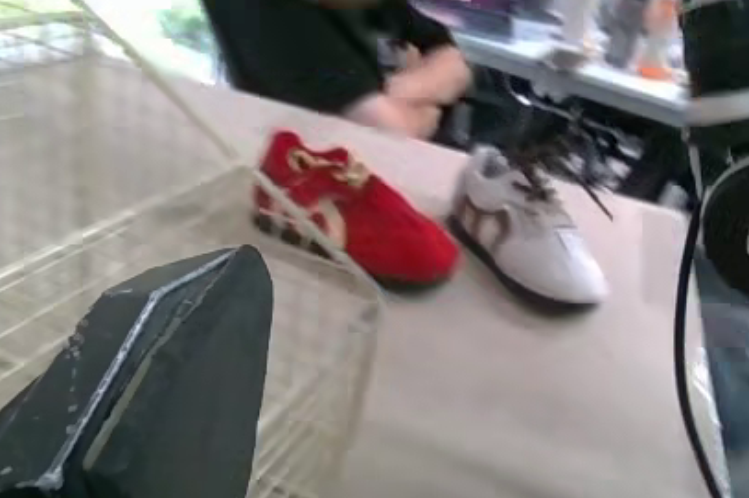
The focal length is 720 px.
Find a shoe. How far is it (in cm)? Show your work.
Pixel: (507, 215)
Edge pixels: (464, 171), (601, 302)
Apparent size = sqrt((601 - 464)^2 + (302 - 171)^2) = 190 px
Actual size: about 14.0 cm
Depth = focal length * actual size / apparent size = 720 * 14.0 / 190 = 53.1 cm
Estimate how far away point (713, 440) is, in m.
0.377
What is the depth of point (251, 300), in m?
0.092
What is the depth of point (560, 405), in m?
0.390
